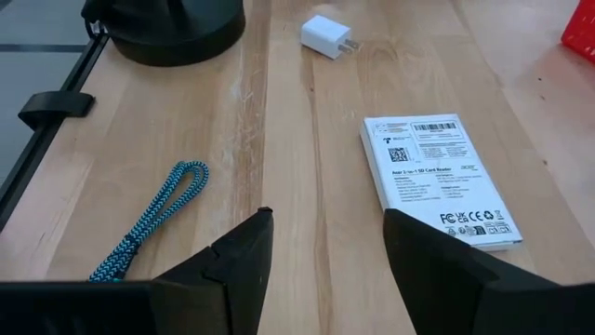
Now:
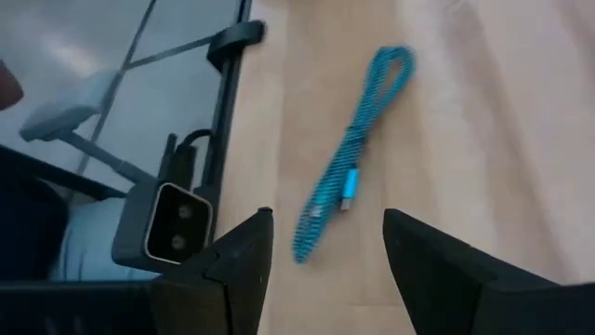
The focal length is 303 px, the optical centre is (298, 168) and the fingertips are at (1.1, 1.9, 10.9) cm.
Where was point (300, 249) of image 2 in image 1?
out of view
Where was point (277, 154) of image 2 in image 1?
[56, 244]
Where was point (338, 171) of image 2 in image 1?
[100, 279]
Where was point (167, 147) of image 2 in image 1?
out of view
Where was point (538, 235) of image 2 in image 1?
out of view
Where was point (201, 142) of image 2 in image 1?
out of view
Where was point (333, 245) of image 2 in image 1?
out of view
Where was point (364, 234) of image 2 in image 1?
out of view
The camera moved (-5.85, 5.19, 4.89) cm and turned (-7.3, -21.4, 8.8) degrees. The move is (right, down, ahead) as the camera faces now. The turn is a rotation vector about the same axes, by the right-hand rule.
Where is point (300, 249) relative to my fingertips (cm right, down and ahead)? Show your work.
Same point in image 1: out of view, so can't triangulate
Depth ≈ 16.3 cm
Right of the camera = (x - centre x) · depth / focal length = (300 - 298) · 16.3 / 303 = 0.1 cm
Down from the camera = (y - centre y) · depth / focal length = (249 - 168) · 16.3 / 303 = 4.4 cm
Offset = (right, down, depth) - fingertips = (0.1, 4.4, 16.3) - (1.1, 1.9, 10.9) = (-1.0, 2.5, 5.4) cm
If I closed now, would that point be between the fingertips? no
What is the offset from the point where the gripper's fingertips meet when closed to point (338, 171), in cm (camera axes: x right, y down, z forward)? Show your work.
Same point in image 1: (100, 279)
Lens distortion: small
With the camera's turn undone = (100, 279) rotated by (7.3, 21.4, -8.8) degrees = (251, 241)
Parallax in x = 251 - 338 = -87 px
Pixels from centre = 251 - 298 = -47 px
Depth = (focal length · move right - pixels from centre · move ahead) / parallax = (303 · (-5.85) - (-47) · 4.89) / (-87) = (-1772.55 - (-229.83)) / (-87) = -1542.72 / (-87) = 17.7 cm
Right of the camera = (x - centre x) · depth / focal length = (338 - 298) · 17.7 / 303 = 2.3 cm
Down from the camera = (y - centre y) · depth / focal length = (171 - 168) · 17.7 / 303 = 0.2 cm
Offset = (right, down, depth) - fingertips = (2.3, 0.2, 17.7) - (1.1, 1.9, 10.9) = (1.2, -1.7, 6.8) cm
If I closed now, would that point be between the fingertips? no
